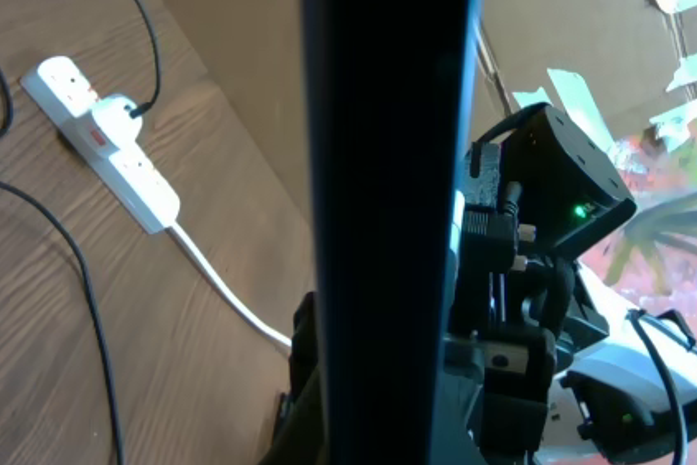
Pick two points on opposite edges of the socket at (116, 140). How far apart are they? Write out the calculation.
Actual span ≈ 20.2 cm
Endpoints: (47, 60), (177, 211)
Span in pixels = √((177 − 47)² + (211 − 60)²) = 199 px
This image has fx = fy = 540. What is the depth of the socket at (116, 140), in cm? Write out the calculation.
Distance from the camera = focal length × actual span / span in pixels = 540 × 20.2 / 199 = 54.8 cm
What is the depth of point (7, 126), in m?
0.472
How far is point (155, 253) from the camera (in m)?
0.597
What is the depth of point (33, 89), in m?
0.506
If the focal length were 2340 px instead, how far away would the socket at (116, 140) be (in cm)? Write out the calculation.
Distance from the camera = focal length × actual span / span in pixels = 2340 × 20.2 / 199 = 237.5 cm
